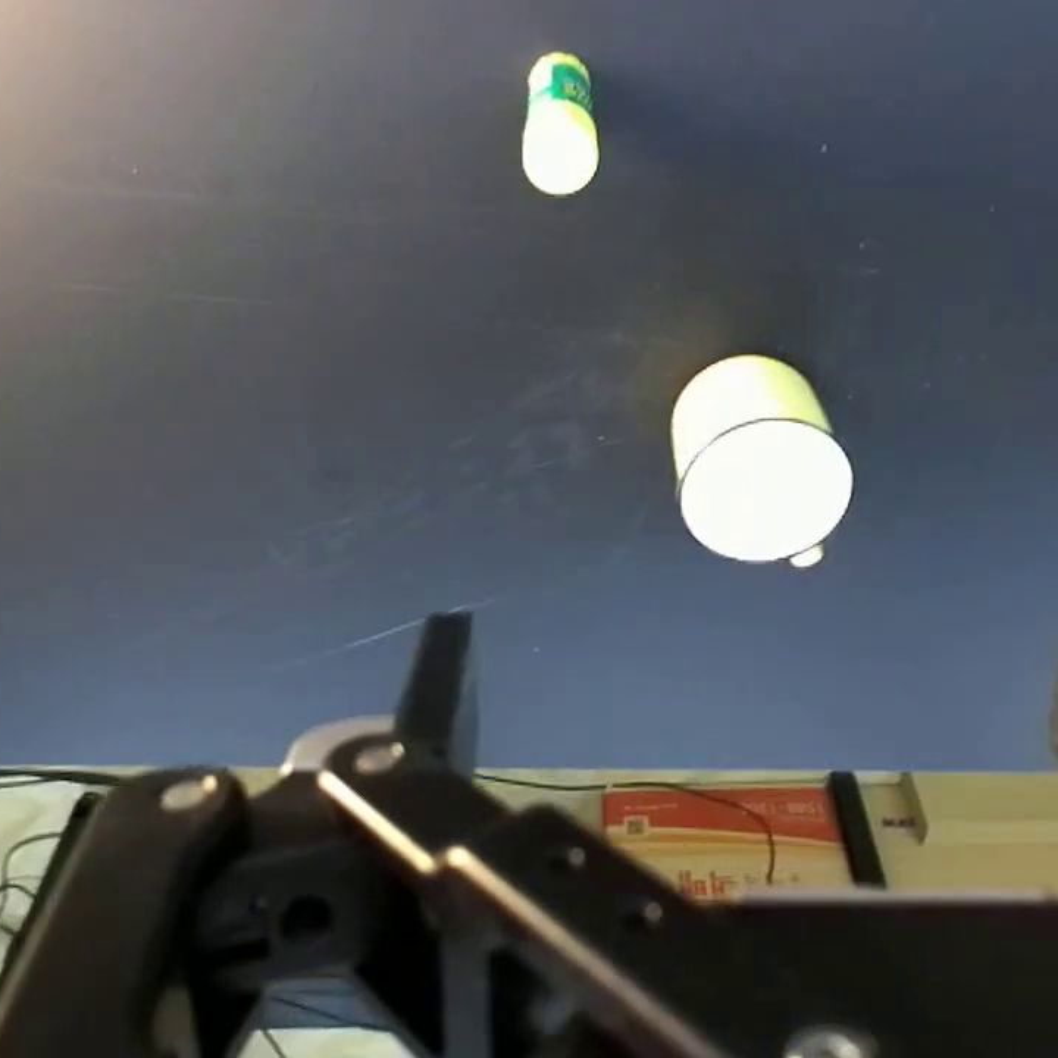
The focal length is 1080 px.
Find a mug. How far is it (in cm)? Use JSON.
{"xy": [750, 388], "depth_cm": 59.8}
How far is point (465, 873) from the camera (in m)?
0.091
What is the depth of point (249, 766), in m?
0.844
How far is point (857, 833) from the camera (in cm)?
179.5
